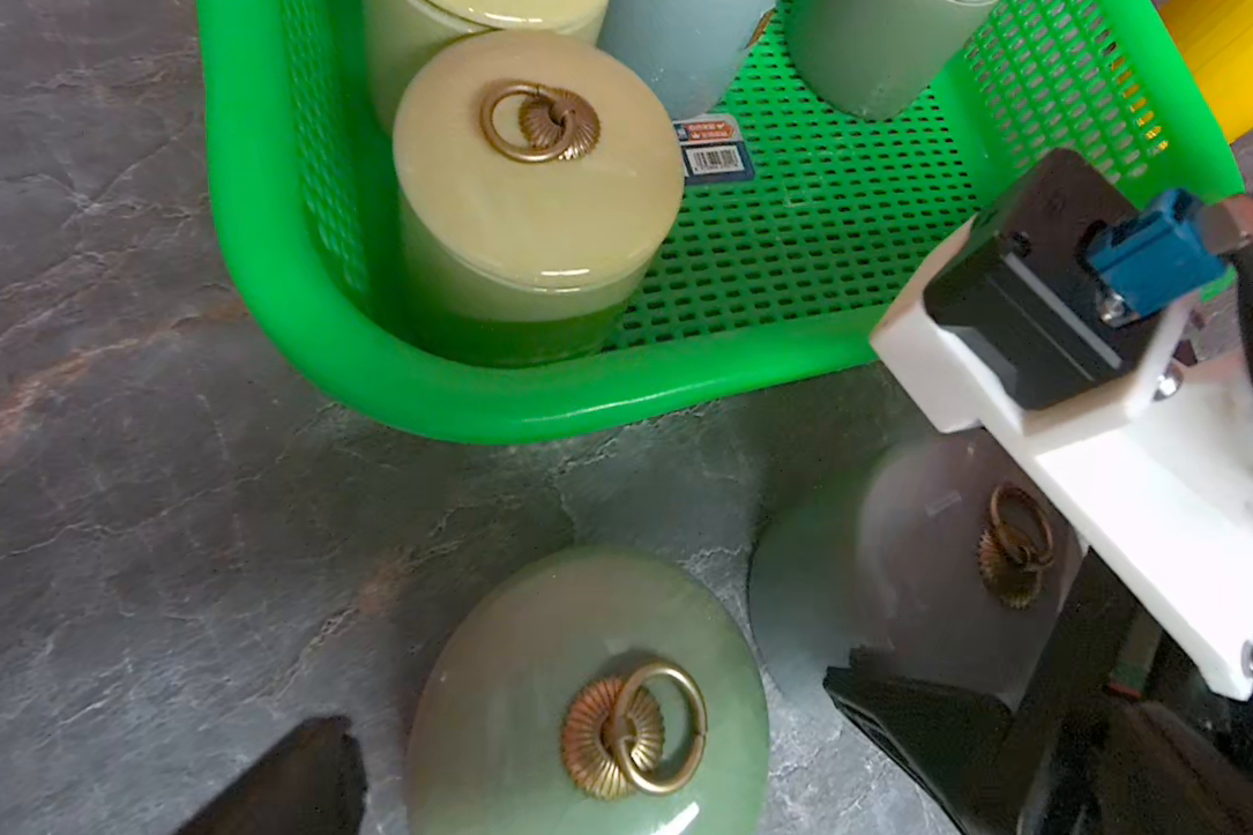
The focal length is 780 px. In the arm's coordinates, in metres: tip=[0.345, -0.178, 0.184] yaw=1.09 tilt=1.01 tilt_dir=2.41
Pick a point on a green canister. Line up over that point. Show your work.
Green canister: at (594, 761)
Where the gripper would land: (591, 751)
Offset right in the picture ~ 0.001 m
Offset up in the picture ~ -0.002 m
Picture right, in the arm's axes = (cos(yaw), sin(yaw)) = (cos(1.09), sin(1.09)) = (0.462, 0.887)
Picture up, in the arm's axes = (-sin(yaw), cos(yaw)) = (-0.887, 0.462)
Move = offset right * picture right + offset up * picture up = 0.001 * (0.462, 0.887) + (-0.002) * (-0.887, 0.462) = (0.002, 0.000) m
Goal = tip + move = (0.345, -0.178) + (0.002, 0.000) = (0.347, -0.178) m
Distance to move = sqrt(0.002**2 + 0.000**2) = 0.002 m
Lined up already (within 0.02 m)? 0.002 < 0.02, so yes
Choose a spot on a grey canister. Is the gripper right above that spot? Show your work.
Grey canister: at (902, 567)
Where the gripper would land: (591, 751)
Offset right in the picture ~ 0.083 m
Offset up in the picture ~ 0.041 m
Picture right, in the arm's axes = (cos(yaw), sin(yaw)) = (cos(1.09), sin(1.09)) = (0.462, 0.887)
Picture up, in the arm's axes = (-sin(yaw), cos(yaw)) = (-0.887, 0.462)
Move = offset right * picture right + offset up * picture up = 0.083 * (0.462, 0.887) + 0.041 * (-0.887, 0.462) = (0.002, 0.093) m
Goal = tip + move = (0.345, -0.178) + (0.002, 0.093) = (0.347, -0.085) m
Distance to move = sqrt(0.002**2 + 0.093**2) = 0.093 m
Lined up (within 0.02 m)? 0.093 >= 0.02, so no
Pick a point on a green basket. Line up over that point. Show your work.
Green basket: at (218, 102)
Where the gripper would land: (591, 751)
Offset right in the picture ~ -0.100 m
Offset up in the picture ~ 0.125 m
Picture right, in the arm's axes = (cos(yaw), sin(yaw)) = (cos(1.09), sin(1.09)) = (0.462, 0.887)
Picture up, in the arm's axes = (-sin(yaw), cos(yaw)) = (-0.887, 0.462)
Move = offset right * picture right + offset up * picture up = -0.100 * (0.462, 0.887) + 0.125 * (-0.887, 0.462) = (-0.157, -0.031) m
Goal = tip + move = (0.345, -0.178) + (-0.157, -0.031) = (0.188, -0.209) m
Distance to move = sqrt((-0.157)**2 + (-0.031)**2) = 0.160 m
Lined up already (within 0.02 m)? 0.160 >= 0.02, so no
